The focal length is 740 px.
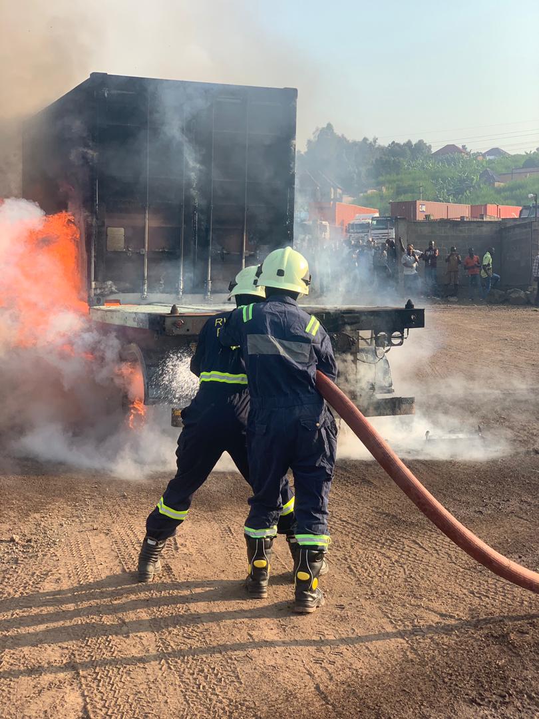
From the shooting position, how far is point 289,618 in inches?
148

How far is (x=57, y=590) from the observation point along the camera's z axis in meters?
3.96

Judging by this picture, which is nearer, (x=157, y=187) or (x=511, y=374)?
(x=157, y=187)

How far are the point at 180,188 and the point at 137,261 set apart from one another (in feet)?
3.04

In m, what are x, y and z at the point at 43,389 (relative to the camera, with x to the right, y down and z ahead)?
(-2.45, 0.32, 7.97)

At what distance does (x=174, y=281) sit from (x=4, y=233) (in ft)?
7.07

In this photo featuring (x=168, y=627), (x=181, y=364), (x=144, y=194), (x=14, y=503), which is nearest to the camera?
(x=168, y=627)

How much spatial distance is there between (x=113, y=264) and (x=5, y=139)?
12.9ft

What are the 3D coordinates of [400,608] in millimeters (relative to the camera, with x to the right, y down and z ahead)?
(678, 1288, 3812)

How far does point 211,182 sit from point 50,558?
16.1ft

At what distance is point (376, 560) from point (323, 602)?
2.19 feet

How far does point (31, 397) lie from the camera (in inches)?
313

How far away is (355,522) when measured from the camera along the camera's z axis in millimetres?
5188

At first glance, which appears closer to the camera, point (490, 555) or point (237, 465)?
point (490, 555)

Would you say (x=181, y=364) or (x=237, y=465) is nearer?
(x=237, y=465)

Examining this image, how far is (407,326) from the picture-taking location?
710cm

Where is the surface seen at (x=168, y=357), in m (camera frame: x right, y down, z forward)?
(-0.89, -0.02, 6.46)

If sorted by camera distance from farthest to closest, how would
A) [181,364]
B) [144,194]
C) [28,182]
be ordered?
[28,182] → [144,194] → [181,364]

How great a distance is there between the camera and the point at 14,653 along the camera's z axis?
329 cm

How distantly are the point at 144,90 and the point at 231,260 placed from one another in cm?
201

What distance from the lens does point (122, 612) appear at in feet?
12.3

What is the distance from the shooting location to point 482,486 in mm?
6031

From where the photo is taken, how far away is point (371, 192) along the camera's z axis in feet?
210
